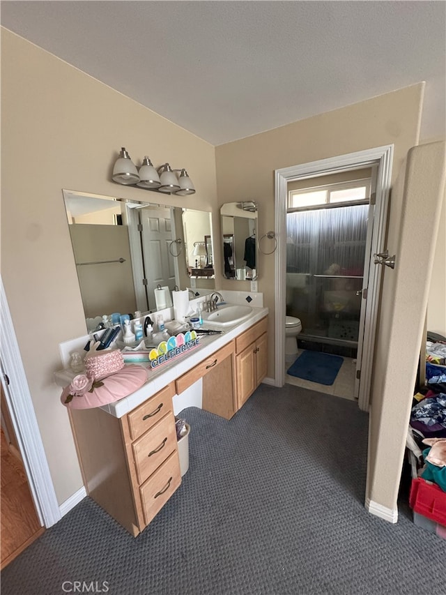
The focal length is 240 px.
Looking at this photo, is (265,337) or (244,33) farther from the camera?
(265,337)

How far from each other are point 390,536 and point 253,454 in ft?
2.72

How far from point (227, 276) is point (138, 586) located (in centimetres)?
215

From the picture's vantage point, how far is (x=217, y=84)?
1.50 m

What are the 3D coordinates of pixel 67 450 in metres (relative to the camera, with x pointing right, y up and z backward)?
(-0.90, -0.89, -1.41)

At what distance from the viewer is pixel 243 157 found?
7.43 ft

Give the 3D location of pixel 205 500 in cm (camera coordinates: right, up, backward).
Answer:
(-10, -121, -146)

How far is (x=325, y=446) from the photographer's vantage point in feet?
5.95

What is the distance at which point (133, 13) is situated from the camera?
1.02 m

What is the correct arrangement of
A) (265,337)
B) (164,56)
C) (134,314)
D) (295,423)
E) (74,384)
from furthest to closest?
1. (265,337)
2. (295,423)
3. (134,314)
4. (164,56)
5. (74,384)

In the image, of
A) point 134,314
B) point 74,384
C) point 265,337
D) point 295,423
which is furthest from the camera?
point 265,337

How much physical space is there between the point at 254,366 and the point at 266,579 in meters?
1.33

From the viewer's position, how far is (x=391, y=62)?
1.37 meters

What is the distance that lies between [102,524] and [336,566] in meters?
1.22

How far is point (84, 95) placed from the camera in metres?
1.36

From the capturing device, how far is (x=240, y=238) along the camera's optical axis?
2.40 metres

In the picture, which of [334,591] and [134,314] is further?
[134,314]

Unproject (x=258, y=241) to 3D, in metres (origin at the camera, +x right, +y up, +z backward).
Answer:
(0.34, 0.53, -2.33)

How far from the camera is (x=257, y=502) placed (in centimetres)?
144

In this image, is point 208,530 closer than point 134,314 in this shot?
Yes

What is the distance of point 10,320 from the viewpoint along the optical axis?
3.76 ft

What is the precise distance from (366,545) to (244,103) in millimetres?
2696

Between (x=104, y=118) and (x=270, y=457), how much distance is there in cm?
247
